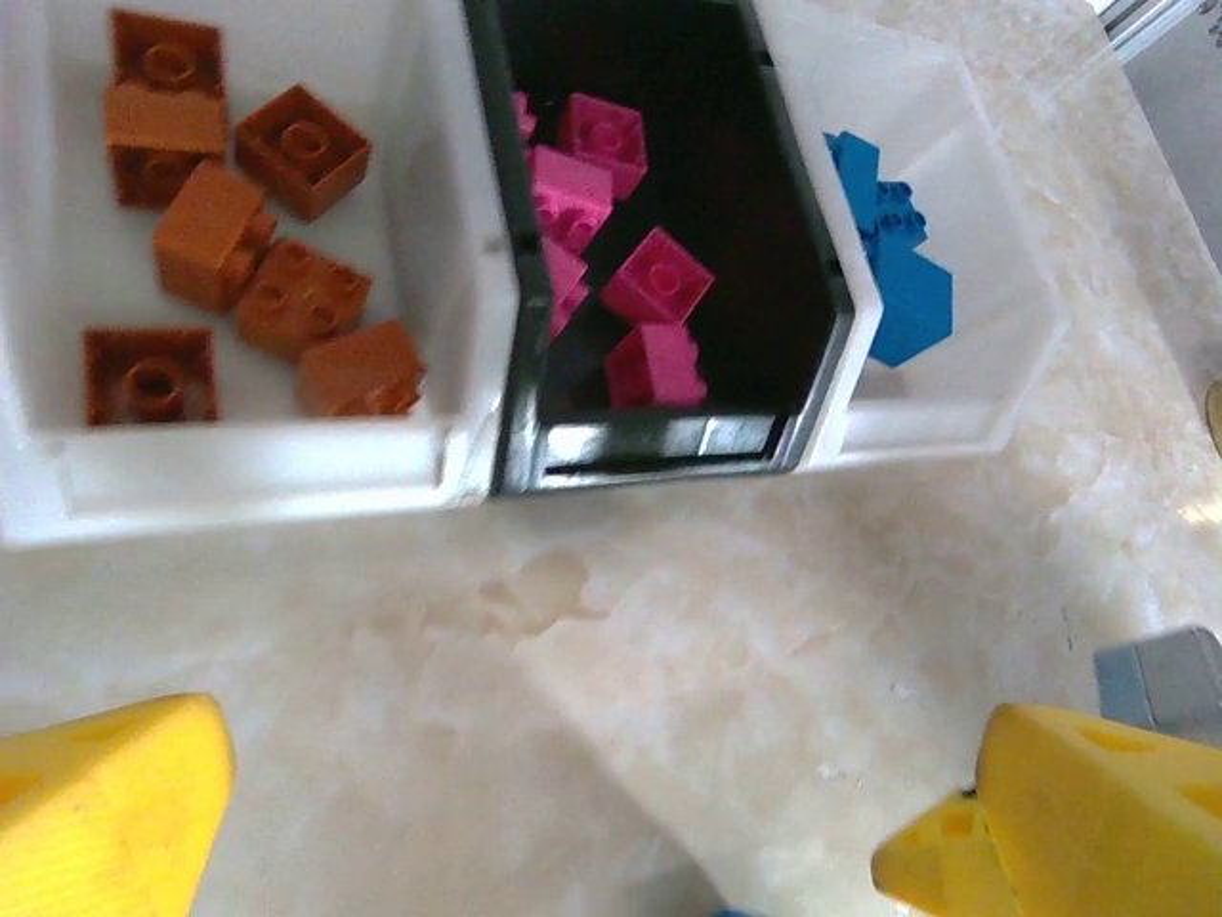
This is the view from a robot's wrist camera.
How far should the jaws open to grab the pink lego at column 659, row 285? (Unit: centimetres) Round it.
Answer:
3 cm.
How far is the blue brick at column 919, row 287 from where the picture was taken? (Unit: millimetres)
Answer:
291 mm.
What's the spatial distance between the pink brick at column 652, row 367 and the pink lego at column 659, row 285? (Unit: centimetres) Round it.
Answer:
5 cm.
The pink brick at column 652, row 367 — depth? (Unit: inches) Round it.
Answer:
10 in.
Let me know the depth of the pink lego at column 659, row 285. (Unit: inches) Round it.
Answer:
12 in.
